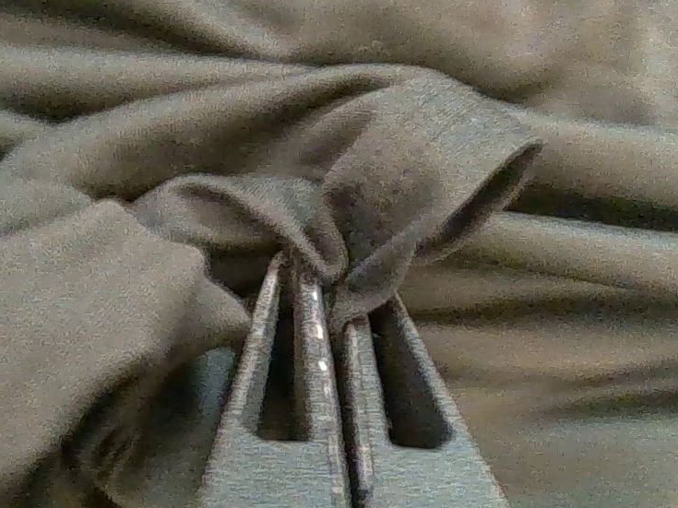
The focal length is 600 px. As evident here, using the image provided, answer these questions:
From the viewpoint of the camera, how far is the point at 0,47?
146 millimetres

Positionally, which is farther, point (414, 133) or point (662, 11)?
point (662, 11)

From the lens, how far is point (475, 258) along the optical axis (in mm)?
153

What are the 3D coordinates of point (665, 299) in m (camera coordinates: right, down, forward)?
(0.086, 0.012, 0.169)

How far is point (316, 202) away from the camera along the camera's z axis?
0.132 metres

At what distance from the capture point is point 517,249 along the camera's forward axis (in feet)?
0.502

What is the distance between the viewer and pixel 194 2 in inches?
5.99

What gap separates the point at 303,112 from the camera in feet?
0.477

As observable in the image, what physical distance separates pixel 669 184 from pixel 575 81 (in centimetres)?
3.8

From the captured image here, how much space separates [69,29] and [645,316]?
17.1 centimetres

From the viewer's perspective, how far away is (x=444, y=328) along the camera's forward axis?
15.3 cm

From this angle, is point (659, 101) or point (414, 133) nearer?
point (414, 133)

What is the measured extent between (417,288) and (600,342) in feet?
0.177

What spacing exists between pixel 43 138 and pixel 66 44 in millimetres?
32

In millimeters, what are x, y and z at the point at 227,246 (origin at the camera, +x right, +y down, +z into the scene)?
(-25, -1, 130)

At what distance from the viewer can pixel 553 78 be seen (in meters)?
0.178

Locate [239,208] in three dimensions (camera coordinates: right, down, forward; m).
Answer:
(-0.022, -0.010, 0.131)

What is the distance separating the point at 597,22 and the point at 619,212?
0.178 feet

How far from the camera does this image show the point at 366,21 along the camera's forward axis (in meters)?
0.159

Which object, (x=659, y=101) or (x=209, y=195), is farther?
(x=659, y=101)

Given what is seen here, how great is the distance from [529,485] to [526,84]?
0.351ft
